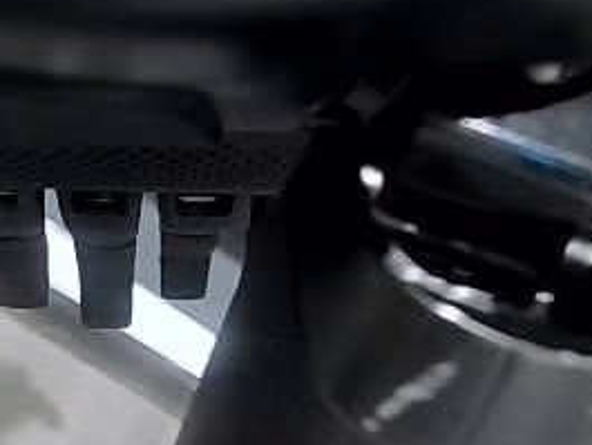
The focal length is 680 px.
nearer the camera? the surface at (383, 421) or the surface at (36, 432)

surface at (383, 421)

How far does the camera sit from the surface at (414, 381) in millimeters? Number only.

64

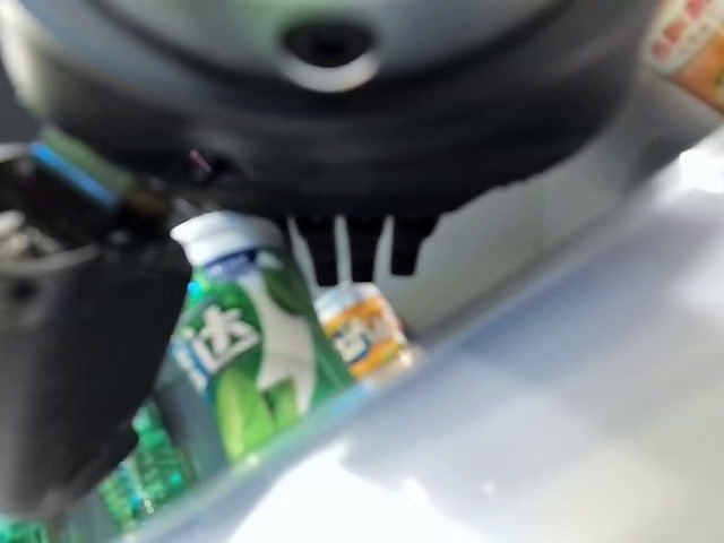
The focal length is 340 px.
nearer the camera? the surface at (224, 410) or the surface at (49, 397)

surface at (49, 397)

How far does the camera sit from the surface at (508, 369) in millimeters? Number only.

84

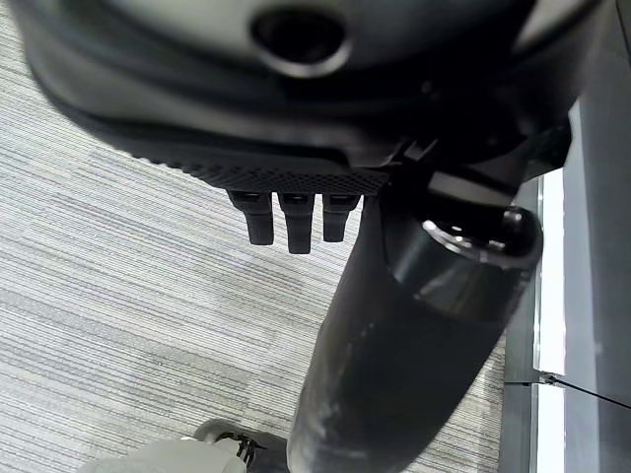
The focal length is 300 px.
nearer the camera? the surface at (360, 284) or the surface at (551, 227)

surface at (360, 284)

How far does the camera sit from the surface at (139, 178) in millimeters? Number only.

599

